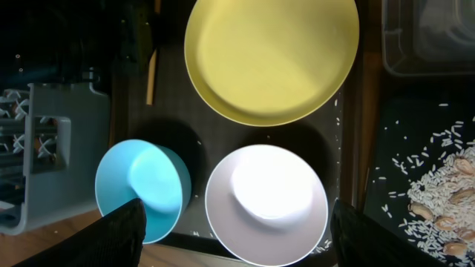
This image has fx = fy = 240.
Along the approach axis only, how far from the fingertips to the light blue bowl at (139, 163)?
20.1 cm

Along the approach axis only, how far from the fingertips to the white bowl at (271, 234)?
12.0 cm

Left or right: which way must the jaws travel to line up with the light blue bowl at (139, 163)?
left

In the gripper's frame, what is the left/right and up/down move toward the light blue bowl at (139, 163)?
left by 12.9 cm, down by 9.9 cm

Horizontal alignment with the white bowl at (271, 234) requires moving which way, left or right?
right

